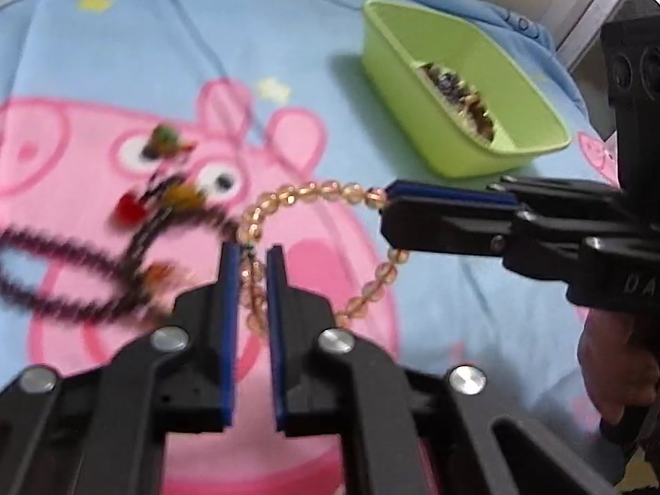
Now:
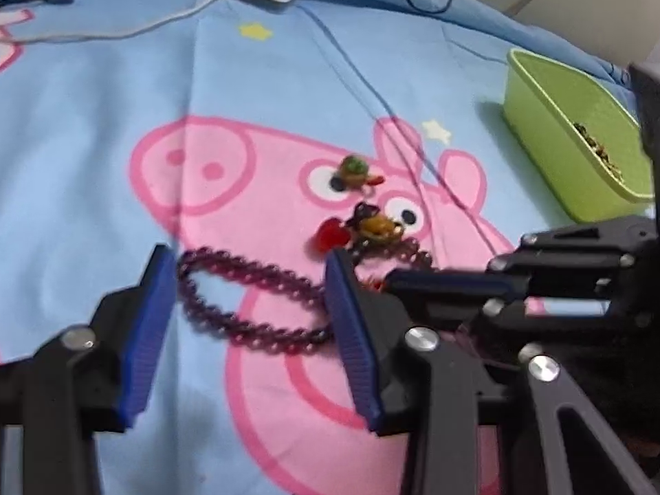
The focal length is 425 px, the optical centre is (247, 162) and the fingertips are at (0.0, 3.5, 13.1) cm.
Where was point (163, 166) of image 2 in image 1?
out of view
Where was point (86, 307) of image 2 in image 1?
out of view
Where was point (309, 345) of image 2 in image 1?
[107, 315]
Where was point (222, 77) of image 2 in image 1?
[52, 55]
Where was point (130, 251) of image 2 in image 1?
out of view
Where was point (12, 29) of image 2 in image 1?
out of view
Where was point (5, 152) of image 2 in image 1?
out of view
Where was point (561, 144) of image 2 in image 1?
[412, 96]
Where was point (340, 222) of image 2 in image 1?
[138, 194]
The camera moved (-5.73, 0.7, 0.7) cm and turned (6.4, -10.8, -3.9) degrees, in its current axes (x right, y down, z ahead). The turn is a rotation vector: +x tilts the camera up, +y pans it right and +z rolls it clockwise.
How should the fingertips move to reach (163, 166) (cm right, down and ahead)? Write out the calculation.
In image 1: out of view, so can't triangulate
Depth ≈ 20.1 cm
Right of the camera = (x − centre x) × depth / focal length = (163 − 247) × 20.1 / 425 = -4.0 cm
Down from the camera = (y − centre y) × depth / focal length = (166 − 162) × 20.1 / 425 = 0.2 cm
From the fingertips = (right, down, depth) − fingertips = (-4.0, 0.2, 20.1) − (0.0, 3.5, 13.1) = (-4.0, -3.3, 7.0) cm
Between the fingers? no
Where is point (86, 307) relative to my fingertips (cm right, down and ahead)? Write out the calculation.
In image 1: out of view, so can't triangulate
Depth ≈ 14.5 cm
Right of the camera ≈ -6.1 cm
Down from the camera ≈ 5.5 cm
From the fingertips = (right, down, depth) − fingertips = (-6.1, 5.5, 14.5) − (0.0, 3.5, 13.1) = (-6.1, 2.0, 1.4) cm
Between the fingers? no
